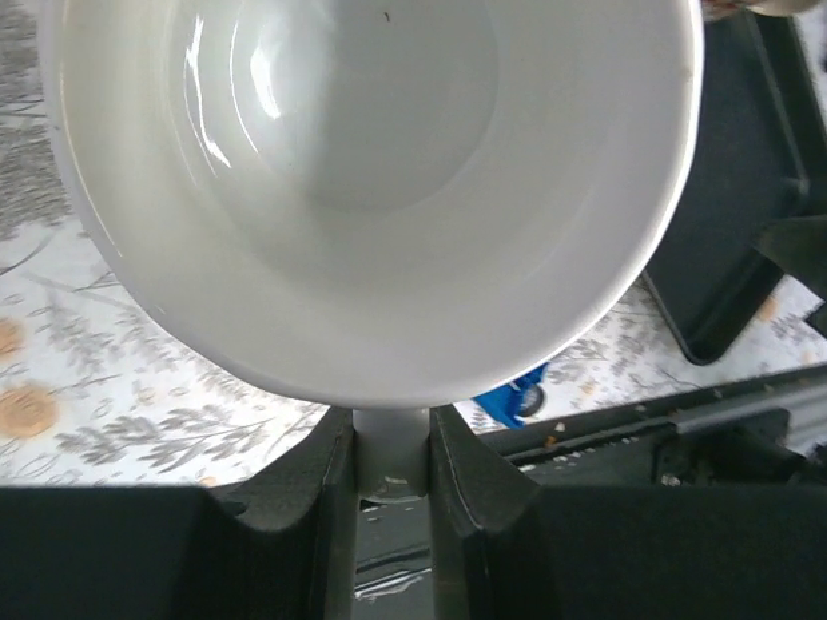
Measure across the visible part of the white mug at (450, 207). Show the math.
True span ≈ 8.6 cm
Opposite edges: (75, 207), (672, 207)
Span in pixels = 672 - 75 = 597 px
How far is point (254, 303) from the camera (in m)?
0.095
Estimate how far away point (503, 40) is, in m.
0.105
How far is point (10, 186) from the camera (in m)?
0.265
